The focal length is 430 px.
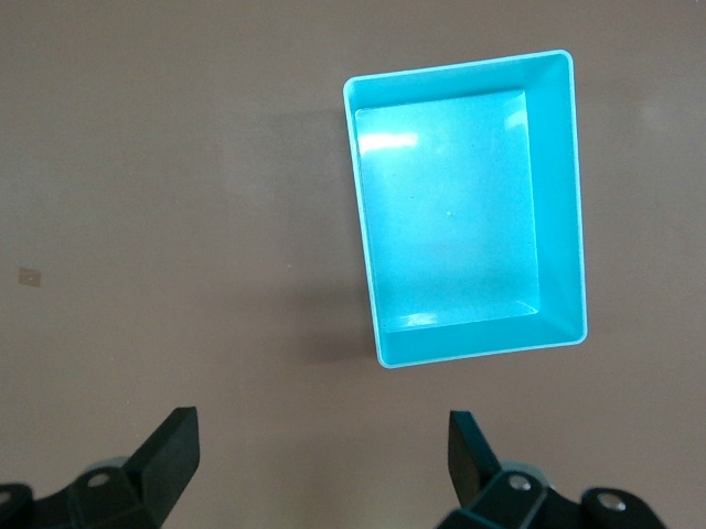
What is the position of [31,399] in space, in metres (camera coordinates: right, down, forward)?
(-0.455, 0.187, 0.592)

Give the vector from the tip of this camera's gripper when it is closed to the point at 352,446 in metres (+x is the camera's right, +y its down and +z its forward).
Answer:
(0.006, 0.196, 0.438)

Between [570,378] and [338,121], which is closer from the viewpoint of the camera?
[338,121]

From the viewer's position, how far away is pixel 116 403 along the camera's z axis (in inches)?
23.36

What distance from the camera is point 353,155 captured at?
467 millimetres

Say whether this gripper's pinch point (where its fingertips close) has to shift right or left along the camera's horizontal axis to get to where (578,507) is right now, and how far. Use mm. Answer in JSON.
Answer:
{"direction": "right", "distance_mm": 64}

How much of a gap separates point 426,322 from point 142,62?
19.43 inches

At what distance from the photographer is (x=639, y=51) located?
52.9 centimetres

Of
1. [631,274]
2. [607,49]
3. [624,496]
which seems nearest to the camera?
[624,496]

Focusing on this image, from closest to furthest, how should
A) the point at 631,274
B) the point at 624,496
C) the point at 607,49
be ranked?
1. the point at 624,496
2. the point at 607,49
3. the point at 631,274

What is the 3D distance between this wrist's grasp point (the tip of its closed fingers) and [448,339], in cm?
39.0

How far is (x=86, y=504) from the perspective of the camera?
0.098 meters

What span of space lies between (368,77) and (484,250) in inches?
10.49

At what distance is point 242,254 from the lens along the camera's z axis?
564mm

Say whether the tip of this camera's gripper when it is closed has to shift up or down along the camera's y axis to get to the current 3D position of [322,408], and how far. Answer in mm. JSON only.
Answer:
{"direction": "down", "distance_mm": 138}

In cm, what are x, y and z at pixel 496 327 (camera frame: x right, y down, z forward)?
(18.0, 7.9, 54.4)

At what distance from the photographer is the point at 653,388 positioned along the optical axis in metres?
0.590

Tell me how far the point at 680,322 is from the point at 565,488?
0.932 feet

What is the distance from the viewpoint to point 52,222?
0.558 m

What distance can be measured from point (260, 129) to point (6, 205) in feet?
1.154

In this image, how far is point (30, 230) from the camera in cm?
56.0

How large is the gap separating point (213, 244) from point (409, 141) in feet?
0.944

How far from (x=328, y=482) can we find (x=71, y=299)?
0.437m

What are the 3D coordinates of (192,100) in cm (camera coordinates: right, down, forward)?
(-20.7, -21.0, 53.7)

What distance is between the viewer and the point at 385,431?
0.598 meters

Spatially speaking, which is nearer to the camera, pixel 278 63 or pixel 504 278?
pixel 278 63
